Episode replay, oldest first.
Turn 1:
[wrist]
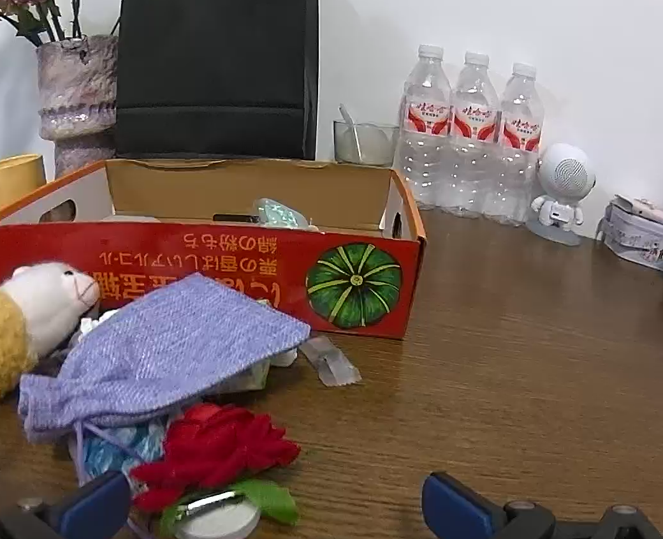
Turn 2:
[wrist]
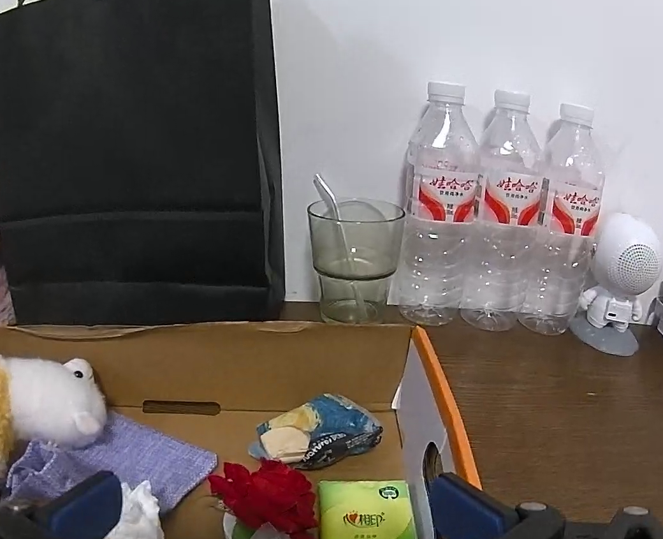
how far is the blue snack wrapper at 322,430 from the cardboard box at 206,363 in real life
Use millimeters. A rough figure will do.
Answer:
93
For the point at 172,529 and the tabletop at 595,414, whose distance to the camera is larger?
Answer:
tabletop at 595,414
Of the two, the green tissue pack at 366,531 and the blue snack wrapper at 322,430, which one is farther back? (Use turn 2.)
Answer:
blue snack wrapper
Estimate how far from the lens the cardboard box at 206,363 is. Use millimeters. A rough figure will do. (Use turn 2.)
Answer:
308
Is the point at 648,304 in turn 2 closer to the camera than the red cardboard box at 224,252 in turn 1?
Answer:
No.
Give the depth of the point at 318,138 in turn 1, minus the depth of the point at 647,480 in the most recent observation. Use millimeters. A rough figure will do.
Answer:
407
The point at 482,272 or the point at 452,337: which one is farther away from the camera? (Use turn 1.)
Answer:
point at 482,272
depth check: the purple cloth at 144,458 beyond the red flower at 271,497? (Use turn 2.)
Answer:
Yes.
